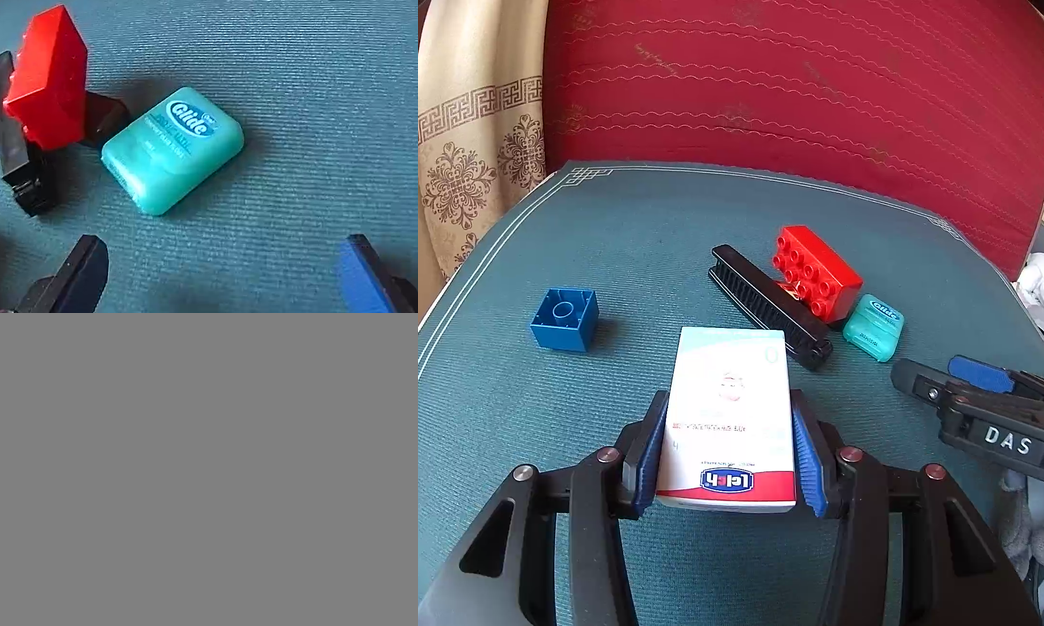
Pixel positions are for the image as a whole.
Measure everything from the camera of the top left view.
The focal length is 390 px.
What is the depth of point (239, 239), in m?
0.135
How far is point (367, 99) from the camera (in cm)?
16.5
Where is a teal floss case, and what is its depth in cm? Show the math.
Position in the image: (174, 148)
Endpoints: (122, 188), (220, 109)
Span in pixels = sqrt((220 - 122)^2 + (188 - 109)^2) = 126 px
True span: about 4.9 cm
Depth = focal length * true span / span in pixels = 390 * 4.9 / 126 = 15.2 cm
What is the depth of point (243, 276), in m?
0.126
